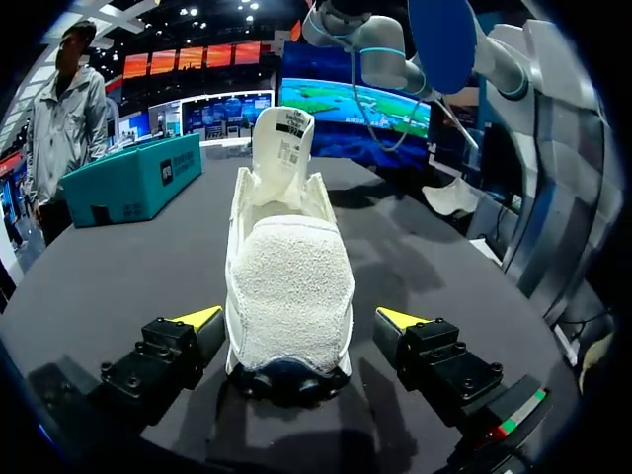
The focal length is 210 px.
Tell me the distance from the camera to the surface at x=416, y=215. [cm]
Around 40.0 centimeters.
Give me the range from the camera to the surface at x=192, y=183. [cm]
Around 52.7 centimeters.
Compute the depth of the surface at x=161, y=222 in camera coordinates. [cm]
Around 32.0 centimeters.
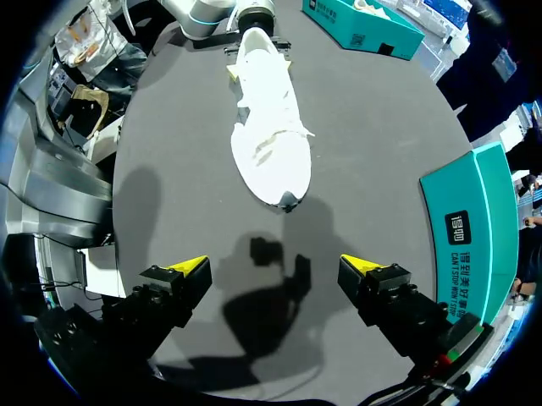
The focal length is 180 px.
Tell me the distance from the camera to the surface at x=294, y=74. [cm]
Around 32.2 centimeters.
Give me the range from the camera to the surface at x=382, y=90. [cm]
Around 31.4 centimeters.
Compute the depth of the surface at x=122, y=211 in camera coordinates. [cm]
Around 25.9 centimeters.
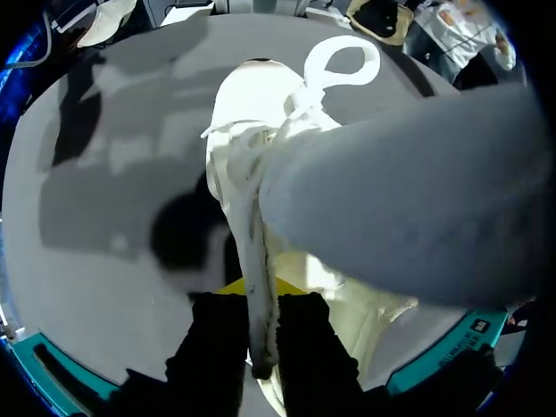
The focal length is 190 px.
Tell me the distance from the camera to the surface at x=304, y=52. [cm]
Around 18.8 centimeters.
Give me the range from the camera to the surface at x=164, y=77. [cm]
Around 15.6 centimeters.
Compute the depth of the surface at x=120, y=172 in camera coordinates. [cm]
Around 14.3 centimeters.
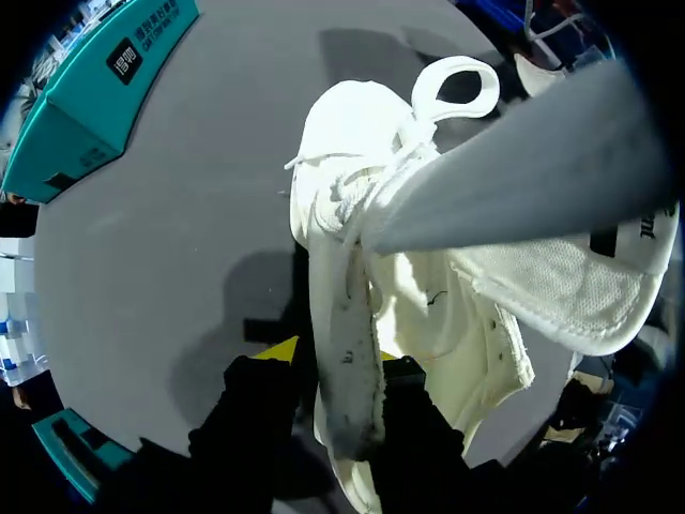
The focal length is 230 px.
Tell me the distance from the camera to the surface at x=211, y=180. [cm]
Around 15.9 centimeters.
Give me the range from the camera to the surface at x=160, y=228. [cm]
Around 15.2 centimeters.
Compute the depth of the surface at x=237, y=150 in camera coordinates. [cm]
Around 16.2 centimeters.
